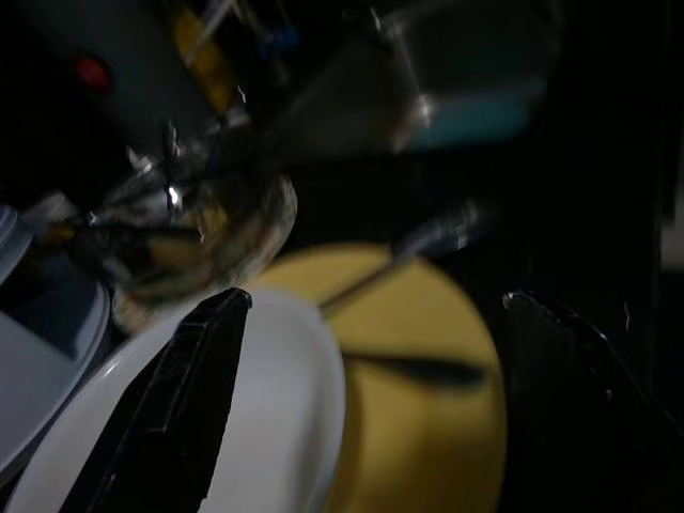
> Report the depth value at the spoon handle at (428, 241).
Estimated at 24.4 centimeters.
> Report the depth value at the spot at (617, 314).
Estimated at 17.1 centimeters.
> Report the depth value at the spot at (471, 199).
Estimated at 25.8 centimeters.
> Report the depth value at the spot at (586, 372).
Estimated at 7.4 centimeters.
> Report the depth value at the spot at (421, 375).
Estimated at 18.4 centimeters.
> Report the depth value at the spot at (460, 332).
Estimated at 19.2 centimeters.
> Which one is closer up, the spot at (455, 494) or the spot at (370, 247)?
Closer: the spot at (455, 494)
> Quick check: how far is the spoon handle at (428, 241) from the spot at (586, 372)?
The distance is about 17.2 centimeters.
